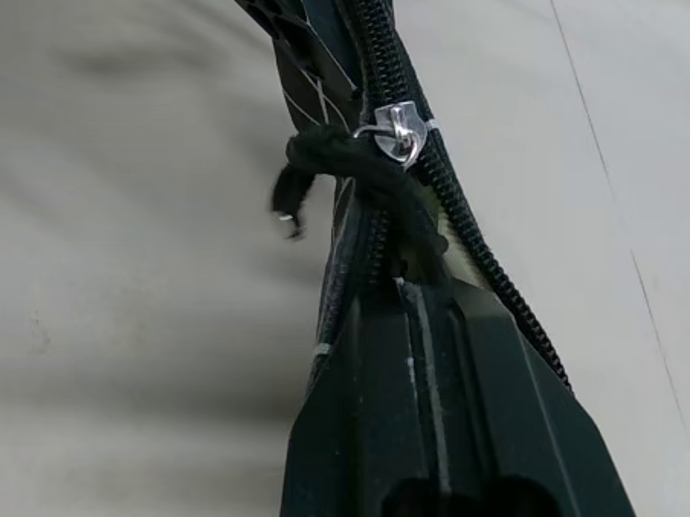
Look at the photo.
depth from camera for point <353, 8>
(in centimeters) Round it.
About 10cm.

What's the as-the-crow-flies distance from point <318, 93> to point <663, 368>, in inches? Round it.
About 10in.

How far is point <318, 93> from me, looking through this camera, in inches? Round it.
About 5in.

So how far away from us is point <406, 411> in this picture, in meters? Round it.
About 0.06m.

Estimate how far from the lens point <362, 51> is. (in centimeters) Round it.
About 10cm.

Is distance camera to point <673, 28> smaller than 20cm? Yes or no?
No.

